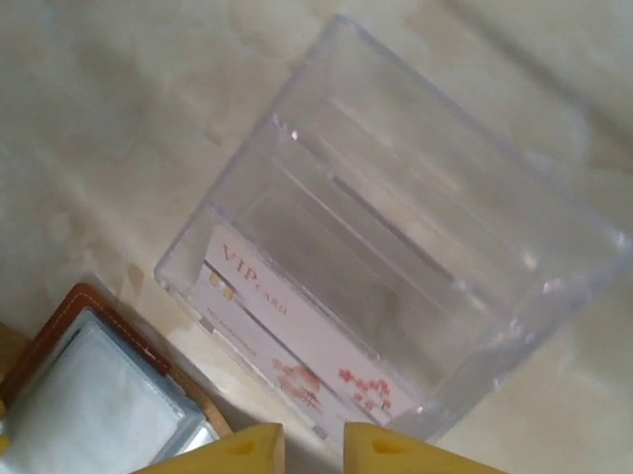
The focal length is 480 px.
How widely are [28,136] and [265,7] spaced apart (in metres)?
0.124

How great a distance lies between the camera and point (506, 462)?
181 mm

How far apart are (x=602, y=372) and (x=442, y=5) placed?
155mm

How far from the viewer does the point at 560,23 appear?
18.8 cm

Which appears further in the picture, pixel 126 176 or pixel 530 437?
pixel 126 176

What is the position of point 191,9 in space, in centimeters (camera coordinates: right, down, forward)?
(-5.4, -9.9, 21.4)

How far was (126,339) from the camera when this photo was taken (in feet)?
0.674

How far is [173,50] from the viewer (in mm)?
215

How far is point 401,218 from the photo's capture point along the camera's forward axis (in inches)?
7.62

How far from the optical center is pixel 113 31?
22.0 cm

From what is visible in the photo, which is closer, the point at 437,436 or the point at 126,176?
the point at 437,436

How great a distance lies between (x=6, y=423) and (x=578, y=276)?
248mm

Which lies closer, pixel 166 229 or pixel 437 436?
pixel 437 436

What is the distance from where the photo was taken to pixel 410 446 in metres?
0.077

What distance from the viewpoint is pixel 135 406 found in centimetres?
19.3

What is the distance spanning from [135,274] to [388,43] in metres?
0.145

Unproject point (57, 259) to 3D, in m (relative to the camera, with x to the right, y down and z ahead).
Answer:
(-0.119, 0.010, 0.219)

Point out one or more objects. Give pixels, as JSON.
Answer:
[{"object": "whitish credit card", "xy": [299, 332]}, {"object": "clear plastic stand", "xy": [434, 210]}]
